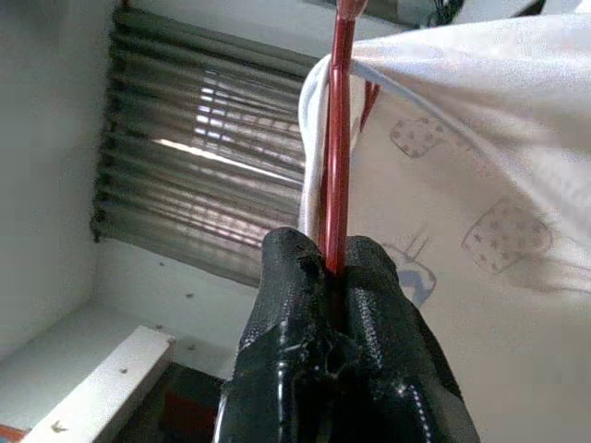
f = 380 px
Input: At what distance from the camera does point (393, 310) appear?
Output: 0.065m
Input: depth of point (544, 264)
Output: 0.190m
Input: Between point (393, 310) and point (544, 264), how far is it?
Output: 0.167m
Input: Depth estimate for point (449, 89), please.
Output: 0.132m
